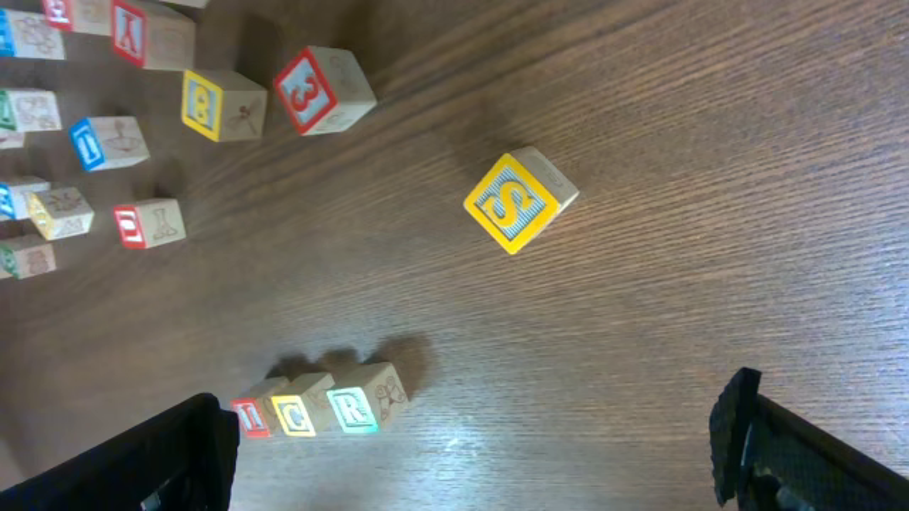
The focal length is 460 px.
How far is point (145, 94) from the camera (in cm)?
31.8
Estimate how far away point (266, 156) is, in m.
0.282
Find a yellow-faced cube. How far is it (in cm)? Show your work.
Position in the image: (304, 412)
Edges: (303, 375), (303, 436)
Size in pixels = 436 − 375 = 61 px
Real size ≈ 3.9 cm
Depth = focal length × real size ÷ size in pixels = 460 × 3.9 ÷ 61 = 29.4 cm
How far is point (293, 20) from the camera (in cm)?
24.4
